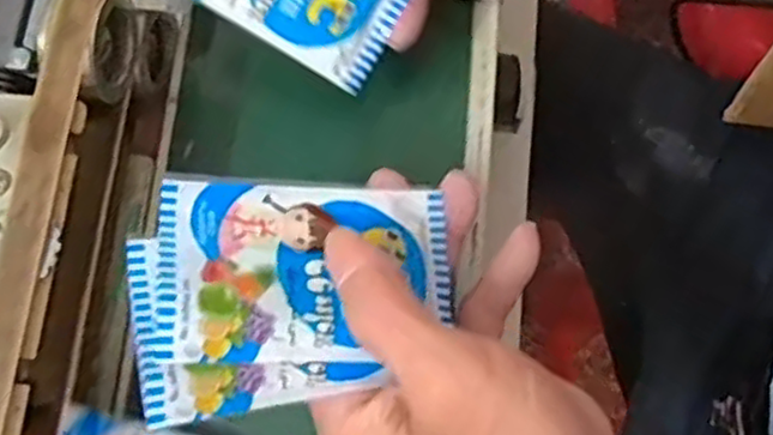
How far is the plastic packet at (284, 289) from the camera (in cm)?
28.0
